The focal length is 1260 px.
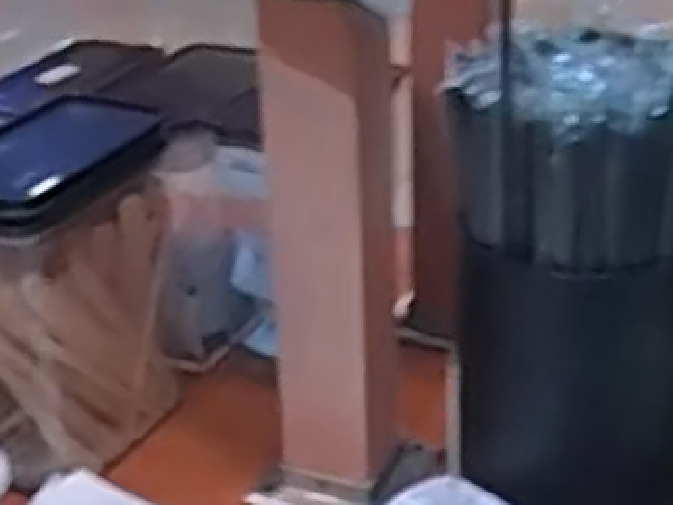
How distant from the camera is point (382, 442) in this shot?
708mm

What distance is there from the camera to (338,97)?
1.938ft

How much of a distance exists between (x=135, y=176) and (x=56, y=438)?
0.513 ft

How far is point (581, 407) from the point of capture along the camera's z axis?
24.99 inches

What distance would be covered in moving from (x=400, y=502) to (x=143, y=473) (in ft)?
0.535

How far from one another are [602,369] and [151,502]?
26.1cm

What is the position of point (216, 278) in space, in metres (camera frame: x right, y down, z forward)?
(-0.078, 0.017, 0.823)

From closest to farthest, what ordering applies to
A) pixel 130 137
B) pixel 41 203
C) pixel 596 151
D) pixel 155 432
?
pixel 596 151
pixel 41 203
pixel 130 137
pixel 155 432

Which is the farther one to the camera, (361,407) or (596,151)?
(361,407)

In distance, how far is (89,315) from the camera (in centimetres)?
72.1

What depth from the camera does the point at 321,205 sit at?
0.622 meters

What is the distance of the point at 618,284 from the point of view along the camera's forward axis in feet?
1.981

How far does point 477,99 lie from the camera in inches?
23.41

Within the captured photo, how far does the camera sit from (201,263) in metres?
0.811

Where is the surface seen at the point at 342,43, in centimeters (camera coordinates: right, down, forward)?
(0.3, -9.5, 57.2)

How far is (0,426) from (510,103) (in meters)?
0.382

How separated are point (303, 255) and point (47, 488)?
198mm

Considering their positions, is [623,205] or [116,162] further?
[116,162]

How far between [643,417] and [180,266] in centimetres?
30.6

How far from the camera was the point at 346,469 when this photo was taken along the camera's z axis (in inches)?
26.95

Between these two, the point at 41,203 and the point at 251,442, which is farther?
the point at 251,442

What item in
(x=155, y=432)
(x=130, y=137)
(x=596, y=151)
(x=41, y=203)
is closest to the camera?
(x=596, y=151)

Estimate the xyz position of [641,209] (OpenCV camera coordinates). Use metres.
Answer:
(0.140, -0.020, 0.584)
